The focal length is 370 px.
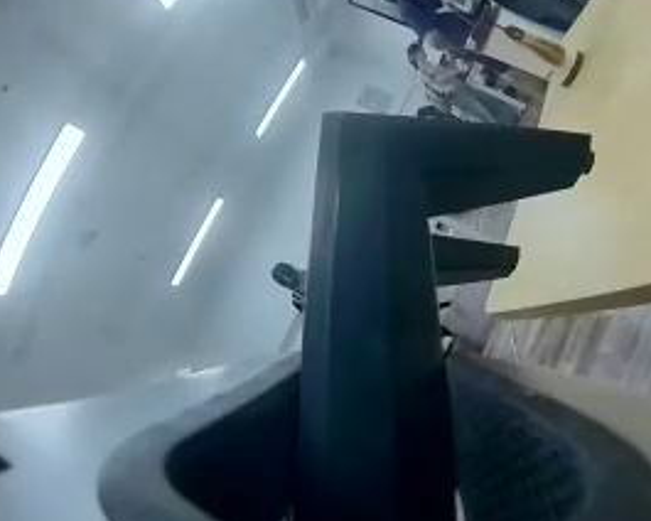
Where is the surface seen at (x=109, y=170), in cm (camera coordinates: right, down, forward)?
(-216.2, -80.1, 341.5)

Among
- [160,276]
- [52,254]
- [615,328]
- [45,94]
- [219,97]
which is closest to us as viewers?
[615,328]

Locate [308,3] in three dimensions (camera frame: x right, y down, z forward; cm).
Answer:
(-30.8, -324.0, 402.9)

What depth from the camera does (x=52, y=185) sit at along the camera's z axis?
2104mm

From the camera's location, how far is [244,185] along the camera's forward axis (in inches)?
212.55

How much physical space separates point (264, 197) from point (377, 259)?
5.380 m

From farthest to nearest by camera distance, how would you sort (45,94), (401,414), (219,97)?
(219,97)
(45,94)
(401,414)

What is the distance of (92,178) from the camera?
10.747ft

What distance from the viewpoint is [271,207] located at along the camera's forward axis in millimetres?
5300

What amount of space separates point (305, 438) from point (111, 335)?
5413 mm

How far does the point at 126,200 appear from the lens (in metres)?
3.813

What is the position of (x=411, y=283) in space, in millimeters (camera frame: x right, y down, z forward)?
(23, 7, 98)

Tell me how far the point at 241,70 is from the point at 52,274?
10.006 ft

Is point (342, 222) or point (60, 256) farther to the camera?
point (60, 256)

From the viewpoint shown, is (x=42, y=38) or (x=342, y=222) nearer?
(x=342, y=222)

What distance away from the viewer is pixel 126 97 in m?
3.087

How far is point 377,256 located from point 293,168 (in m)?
5.321

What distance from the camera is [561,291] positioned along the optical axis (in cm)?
33.4

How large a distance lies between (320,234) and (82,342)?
510.1 cm

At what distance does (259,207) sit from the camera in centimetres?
534.2

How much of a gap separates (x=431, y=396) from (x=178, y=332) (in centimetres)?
596.0

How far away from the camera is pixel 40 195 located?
2055mm

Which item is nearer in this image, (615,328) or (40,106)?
(615,328)
